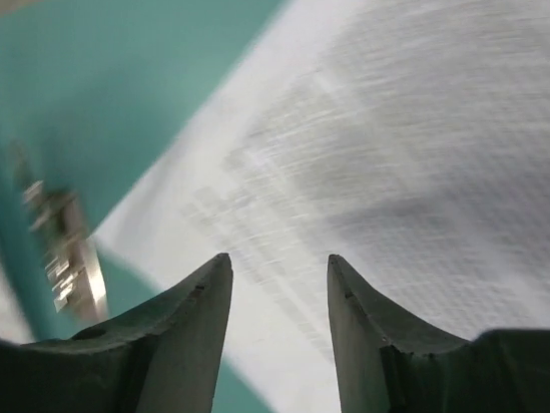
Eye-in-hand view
The Euclidean distance from the surface at (487, 132) to the surface at (24, 328) measures 14 inches.
Judging by eye, the surface at (344, 294) is 4 inches from the camera.
The surface at (24, 328) is at a depth of 13 inches.
The surface at (164, 267) has a depth from the camera of 9 inches.
